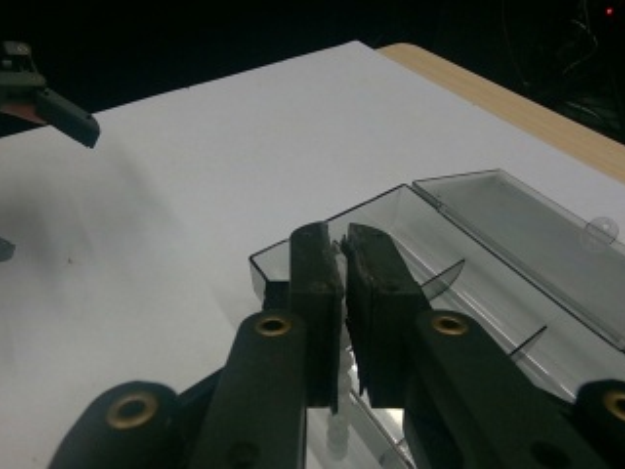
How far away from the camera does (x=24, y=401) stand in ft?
0.738

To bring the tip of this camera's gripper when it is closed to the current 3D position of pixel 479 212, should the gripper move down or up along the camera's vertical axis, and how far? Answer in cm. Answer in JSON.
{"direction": "up", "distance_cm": 2.4}

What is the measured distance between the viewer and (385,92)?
1.551 feet

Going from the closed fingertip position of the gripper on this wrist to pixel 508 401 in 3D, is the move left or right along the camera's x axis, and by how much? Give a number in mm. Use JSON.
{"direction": "right", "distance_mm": 19}

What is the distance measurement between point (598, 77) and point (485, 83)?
150.9cm

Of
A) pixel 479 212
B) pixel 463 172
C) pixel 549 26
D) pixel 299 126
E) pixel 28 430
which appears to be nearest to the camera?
pixel 28 430

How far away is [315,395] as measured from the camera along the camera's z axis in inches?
3.16

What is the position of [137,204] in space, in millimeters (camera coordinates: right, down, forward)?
(-141, -24, 337)

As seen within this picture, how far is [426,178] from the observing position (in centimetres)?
36.8

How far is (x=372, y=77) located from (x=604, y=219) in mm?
288

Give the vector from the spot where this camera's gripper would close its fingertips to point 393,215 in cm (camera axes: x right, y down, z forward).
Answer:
(5.2, -2.0, 19.3)

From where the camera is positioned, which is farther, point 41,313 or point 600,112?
point 600,112

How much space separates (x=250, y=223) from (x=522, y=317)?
0.196 m

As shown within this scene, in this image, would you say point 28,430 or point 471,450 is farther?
point 28,430

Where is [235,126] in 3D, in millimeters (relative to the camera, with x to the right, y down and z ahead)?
(-77, -108, 420)

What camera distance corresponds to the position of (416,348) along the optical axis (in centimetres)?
6.8

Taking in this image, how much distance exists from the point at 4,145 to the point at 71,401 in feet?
0.951

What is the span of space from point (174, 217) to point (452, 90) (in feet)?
1.226

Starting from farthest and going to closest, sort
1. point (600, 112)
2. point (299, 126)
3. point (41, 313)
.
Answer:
point (600, 112)
point (299, 126)
point (41, 313)

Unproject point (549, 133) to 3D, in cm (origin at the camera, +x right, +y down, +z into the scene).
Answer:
(24.8, -10.6, 45.0)

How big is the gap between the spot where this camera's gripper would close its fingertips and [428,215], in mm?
192

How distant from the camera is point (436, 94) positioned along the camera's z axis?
47.0 centimetres

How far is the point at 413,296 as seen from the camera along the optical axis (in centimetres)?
7.5

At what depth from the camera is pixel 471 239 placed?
0.856 ft

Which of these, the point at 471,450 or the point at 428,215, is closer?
the point at 471,450

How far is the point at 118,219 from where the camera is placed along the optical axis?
12.80 inches

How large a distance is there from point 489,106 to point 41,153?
0.473 metres
